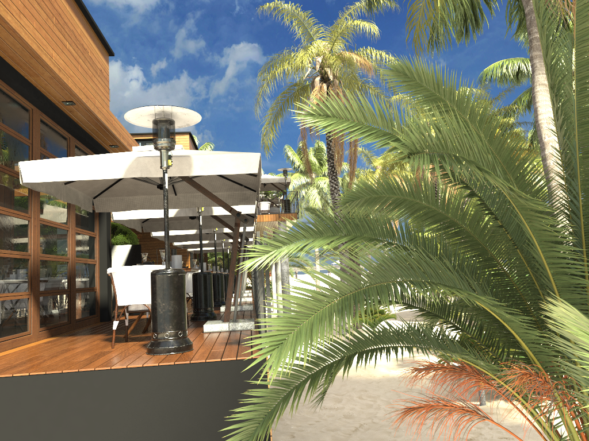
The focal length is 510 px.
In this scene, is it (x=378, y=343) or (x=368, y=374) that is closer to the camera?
(x=378, y=343)

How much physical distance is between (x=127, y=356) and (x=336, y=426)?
4.91 metres

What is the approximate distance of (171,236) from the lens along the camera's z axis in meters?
14.1

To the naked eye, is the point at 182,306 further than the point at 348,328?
Yes

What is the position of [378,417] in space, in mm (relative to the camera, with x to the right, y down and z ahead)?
(1413, 3475, 8549)

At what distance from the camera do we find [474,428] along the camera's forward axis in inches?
292

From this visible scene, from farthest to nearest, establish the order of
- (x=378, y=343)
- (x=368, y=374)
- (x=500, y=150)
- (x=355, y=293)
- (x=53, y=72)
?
(x=368, y=374), (x=53, y=72), (x=500, y=150), (x=378, y=343), (x=355, y=293)

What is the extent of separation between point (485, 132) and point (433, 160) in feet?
7.41

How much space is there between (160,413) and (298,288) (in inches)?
72.8

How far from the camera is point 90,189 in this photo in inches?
271

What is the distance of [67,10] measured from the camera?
7203 millimetres

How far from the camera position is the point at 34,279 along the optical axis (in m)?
6.01

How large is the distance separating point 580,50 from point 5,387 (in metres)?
4.47

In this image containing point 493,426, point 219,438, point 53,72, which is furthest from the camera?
point 493,426

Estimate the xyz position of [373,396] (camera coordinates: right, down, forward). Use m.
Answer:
(1.53, 3.63, 9.95)

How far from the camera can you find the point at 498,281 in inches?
165

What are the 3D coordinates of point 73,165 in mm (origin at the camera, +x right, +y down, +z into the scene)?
(-2195, -450, 5074)

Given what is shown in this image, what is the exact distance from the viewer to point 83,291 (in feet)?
25.6

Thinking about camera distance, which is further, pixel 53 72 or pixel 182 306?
pixel 53 72

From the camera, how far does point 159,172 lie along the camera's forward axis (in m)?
5.15

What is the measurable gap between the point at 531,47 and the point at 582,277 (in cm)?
884

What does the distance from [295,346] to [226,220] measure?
8.49 metres

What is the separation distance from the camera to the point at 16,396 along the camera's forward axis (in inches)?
148
